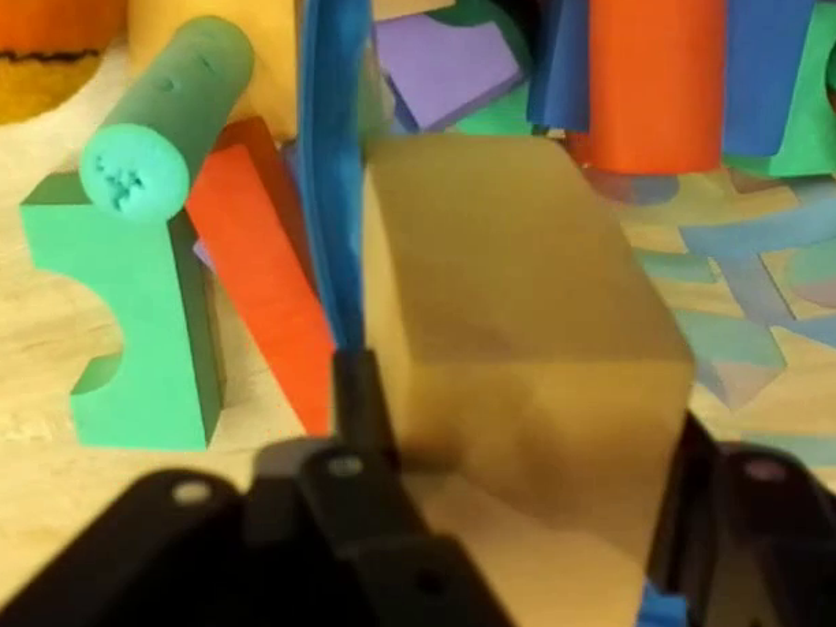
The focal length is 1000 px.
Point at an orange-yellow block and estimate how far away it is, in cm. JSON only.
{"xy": [533, 257], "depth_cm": 15.2}
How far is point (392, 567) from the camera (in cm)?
9.8
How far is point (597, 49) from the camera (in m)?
0.30
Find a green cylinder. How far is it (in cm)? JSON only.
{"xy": [163, 118], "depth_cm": 33.6}
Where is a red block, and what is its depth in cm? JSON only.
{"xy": [268, 277], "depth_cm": 43.7}
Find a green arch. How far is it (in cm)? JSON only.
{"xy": [149, 332], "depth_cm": 51.0}
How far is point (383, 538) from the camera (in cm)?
10.5
